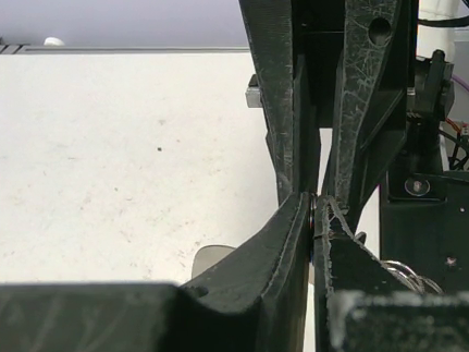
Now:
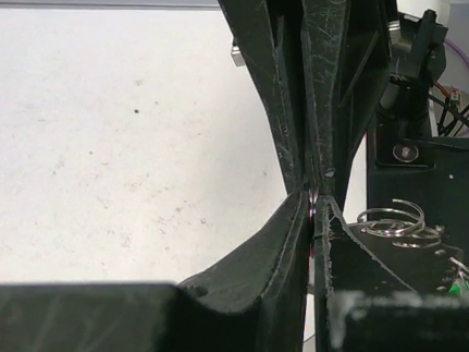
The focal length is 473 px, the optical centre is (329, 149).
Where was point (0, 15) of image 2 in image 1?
[35, 61]
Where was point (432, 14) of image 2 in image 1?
[441, 54]
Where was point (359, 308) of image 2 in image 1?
on the gripper
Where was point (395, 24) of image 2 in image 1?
moved
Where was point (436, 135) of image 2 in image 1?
[448, 170]
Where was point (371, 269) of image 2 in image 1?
on the gripper
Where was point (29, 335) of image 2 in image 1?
on the gripper
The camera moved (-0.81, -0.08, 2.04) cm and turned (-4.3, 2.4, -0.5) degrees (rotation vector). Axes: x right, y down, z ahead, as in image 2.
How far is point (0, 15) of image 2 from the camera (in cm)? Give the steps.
Match in image 1: (35, 61)
Lens distortion: too large to triangulate
Estimated depth ≈ 77.6 cm
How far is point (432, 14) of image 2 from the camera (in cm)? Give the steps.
Match in image 1: (441, 54)
Lens distortion: small
Without the rotation = (441, 54) rotated by (4.3, -2.4, 0.5) degrees = (423, 18)
Parallax in x = 423 - 432 = -9 px, too small to triangulate
Estimated depth ≈ 47.2 cm
